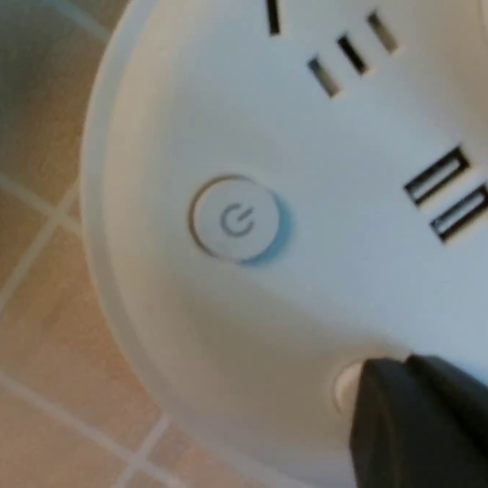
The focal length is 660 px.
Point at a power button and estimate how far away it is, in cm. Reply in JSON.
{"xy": [236, 218], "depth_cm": 11.2}
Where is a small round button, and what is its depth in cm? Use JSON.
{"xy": [344, 387], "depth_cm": 12.1}
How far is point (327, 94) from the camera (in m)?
0.110
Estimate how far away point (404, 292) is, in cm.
11.8
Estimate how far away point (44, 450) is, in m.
0.153
